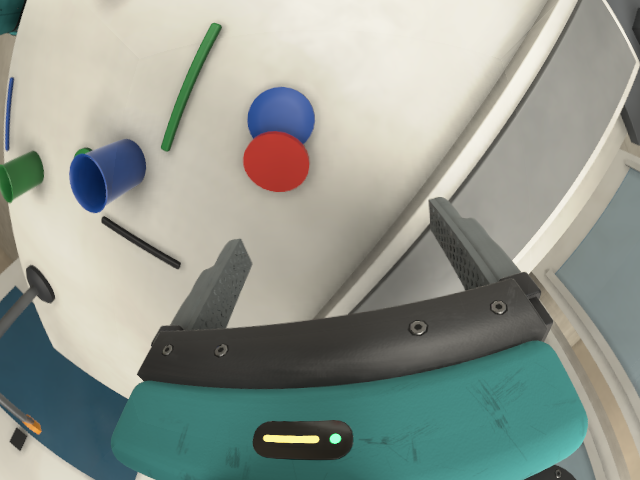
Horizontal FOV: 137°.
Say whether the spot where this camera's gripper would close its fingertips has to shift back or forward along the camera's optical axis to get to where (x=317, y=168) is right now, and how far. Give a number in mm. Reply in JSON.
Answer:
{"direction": "forward", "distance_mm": 97}

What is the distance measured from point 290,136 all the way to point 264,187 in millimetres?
60

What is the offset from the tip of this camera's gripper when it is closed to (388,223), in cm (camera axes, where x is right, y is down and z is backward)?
(6.4, -1.4, -12.3)

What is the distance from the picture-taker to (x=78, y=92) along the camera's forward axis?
199mm

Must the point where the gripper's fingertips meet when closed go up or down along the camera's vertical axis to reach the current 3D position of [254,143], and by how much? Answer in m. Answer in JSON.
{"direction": "up", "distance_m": 0.081}

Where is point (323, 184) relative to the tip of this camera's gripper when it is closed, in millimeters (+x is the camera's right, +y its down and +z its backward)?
(-5, -51, -105)

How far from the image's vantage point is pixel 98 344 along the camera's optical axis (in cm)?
48.2

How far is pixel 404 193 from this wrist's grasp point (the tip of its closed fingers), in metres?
0.137

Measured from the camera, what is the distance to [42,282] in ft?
1.211

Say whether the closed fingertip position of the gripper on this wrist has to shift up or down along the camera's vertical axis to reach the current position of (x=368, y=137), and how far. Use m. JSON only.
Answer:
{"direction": "up", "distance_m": 0.091}

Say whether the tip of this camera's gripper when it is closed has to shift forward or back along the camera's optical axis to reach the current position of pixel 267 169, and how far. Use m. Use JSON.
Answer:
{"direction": "forward", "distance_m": 0.086}

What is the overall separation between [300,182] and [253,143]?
2.26 inches

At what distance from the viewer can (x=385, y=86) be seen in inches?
8.11

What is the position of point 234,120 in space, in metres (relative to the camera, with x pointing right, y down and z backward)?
(-0.081, -0.113, -0.228)

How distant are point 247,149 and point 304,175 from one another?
0.058m

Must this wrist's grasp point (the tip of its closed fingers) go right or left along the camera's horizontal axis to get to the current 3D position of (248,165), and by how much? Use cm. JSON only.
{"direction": "left", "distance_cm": 7.5}

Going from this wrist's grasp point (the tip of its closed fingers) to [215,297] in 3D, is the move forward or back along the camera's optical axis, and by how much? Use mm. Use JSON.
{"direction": "back", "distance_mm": 35}

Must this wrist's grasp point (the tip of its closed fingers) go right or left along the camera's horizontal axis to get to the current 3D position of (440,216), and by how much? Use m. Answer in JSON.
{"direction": "right", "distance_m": 0.050}

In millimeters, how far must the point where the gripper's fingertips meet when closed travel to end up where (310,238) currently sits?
139

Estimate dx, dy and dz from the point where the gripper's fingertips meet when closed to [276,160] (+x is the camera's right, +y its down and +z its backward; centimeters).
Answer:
(-4.8, -6.8, -7.9)
